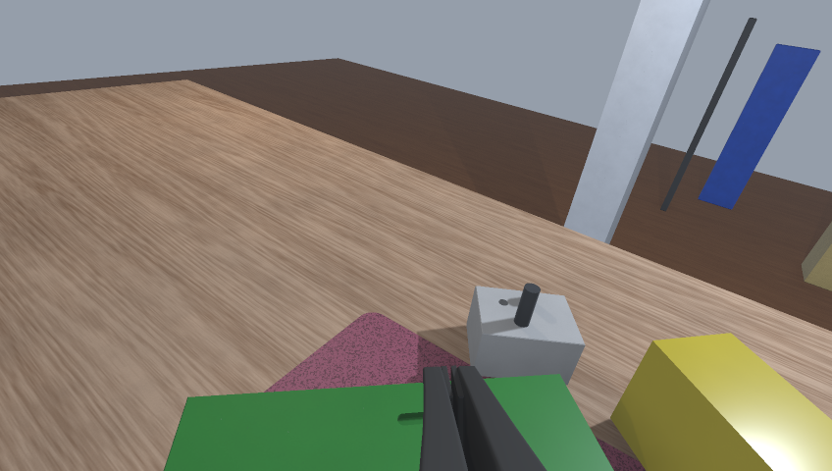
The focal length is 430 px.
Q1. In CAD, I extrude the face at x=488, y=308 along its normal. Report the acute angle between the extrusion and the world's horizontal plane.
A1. ~90 deg.

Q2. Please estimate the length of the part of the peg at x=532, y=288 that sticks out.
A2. ~1 inch.

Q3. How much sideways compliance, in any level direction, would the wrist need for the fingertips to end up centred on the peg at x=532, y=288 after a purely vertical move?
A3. ~6 inches.

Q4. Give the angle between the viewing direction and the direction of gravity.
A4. ~59 deg.

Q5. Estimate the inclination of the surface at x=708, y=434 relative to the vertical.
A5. ~0 deg.

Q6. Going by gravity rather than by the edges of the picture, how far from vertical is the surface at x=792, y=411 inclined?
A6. ~90 deg.

